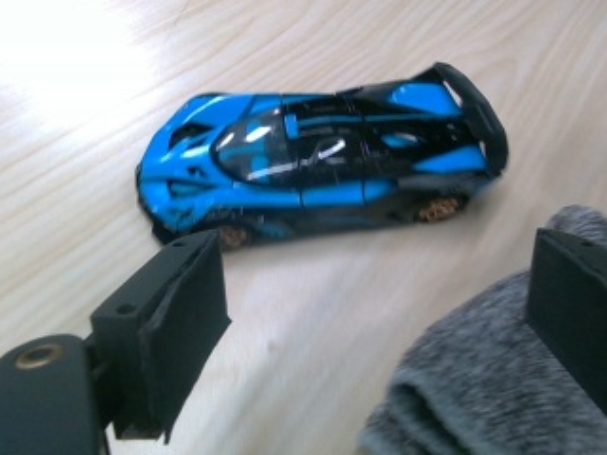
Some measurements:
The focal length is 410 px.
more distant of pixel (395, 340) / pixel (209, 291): Pixel (395, 340)
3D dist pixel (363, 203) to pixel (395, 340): 2 inches
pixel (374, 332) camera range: 6 inches
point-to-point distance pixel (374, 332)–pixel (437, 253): 2 inches
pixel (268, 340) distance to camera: 6 inches
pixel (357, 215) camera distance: 6 inches
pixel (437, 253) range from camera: 7 inches
